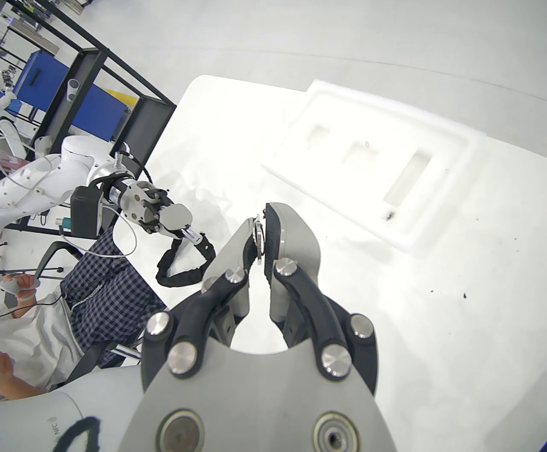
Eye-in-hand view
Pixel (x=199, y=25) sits 1.741 m from the camera.
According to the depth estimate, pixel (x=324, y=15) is 1.187 m from the camera.
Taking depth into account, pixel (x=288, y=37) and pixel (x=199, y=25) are 1.046 m apart.
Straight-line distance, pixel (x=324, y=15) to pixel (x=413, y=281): 1.633 m.
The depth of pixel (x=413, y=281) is 0.301 m.
